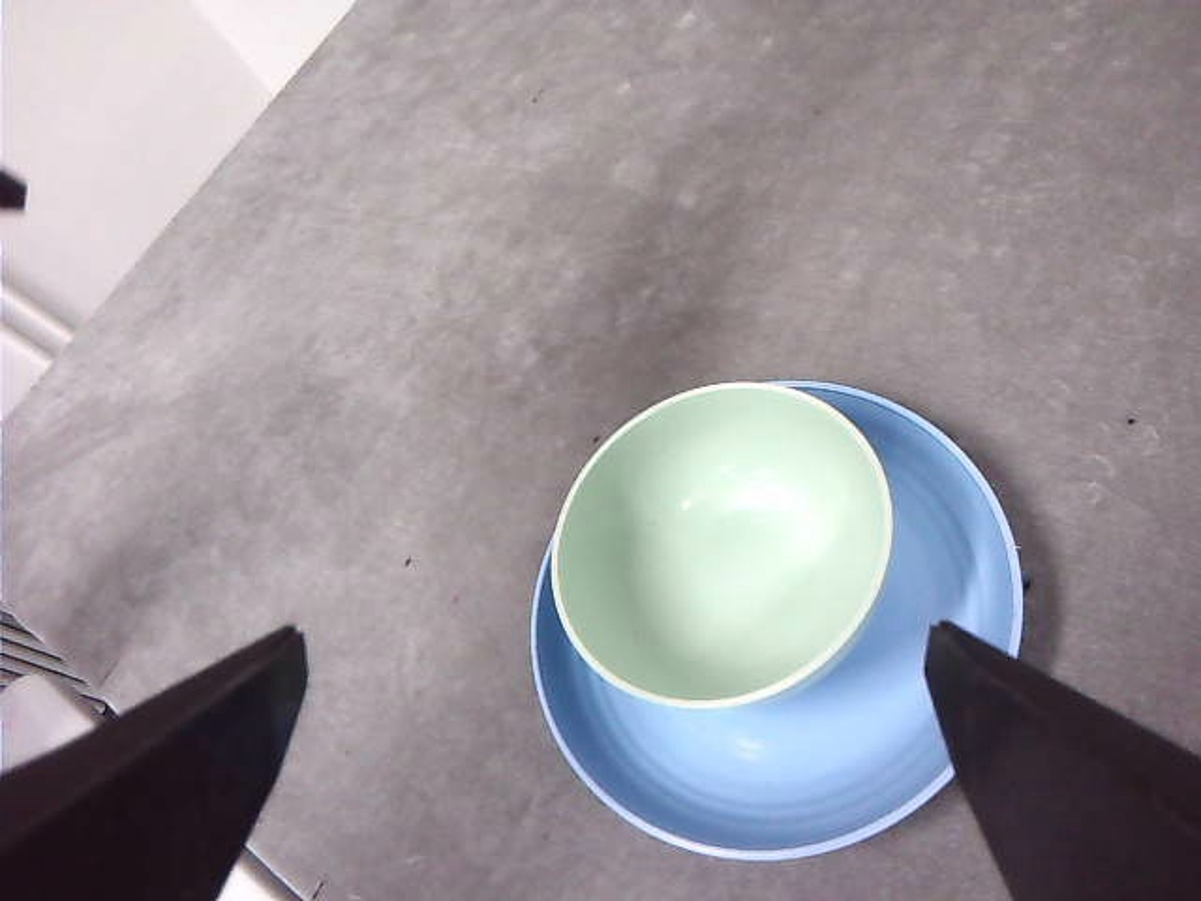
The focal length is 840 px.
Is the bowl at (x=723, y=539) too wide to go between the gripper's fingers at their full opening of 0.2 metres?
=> no
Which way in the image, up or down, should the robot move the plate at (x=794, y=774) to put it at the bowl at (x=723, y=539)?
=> up
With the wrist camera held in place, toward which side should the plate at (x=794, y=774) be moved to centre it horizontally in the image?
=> left
